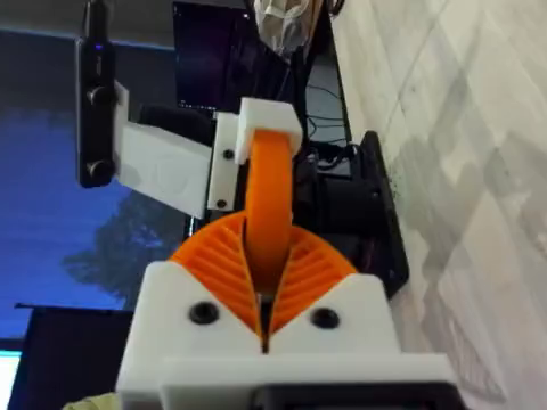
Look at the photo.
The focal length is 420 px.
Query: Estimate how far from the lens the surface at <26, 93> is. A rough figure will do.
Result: 274 centimetres.
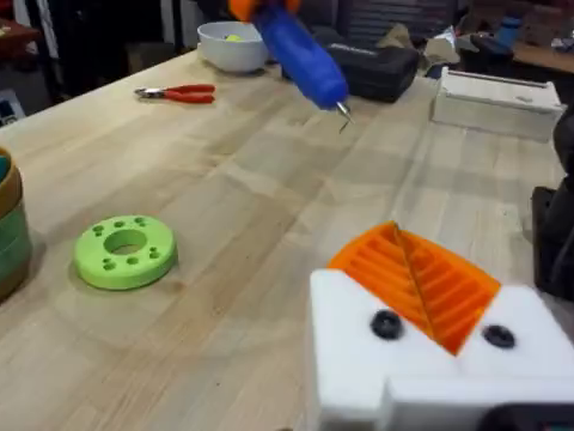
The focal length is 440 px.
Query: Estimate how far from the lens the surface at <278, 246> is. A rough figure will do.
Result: 44 centimetres.
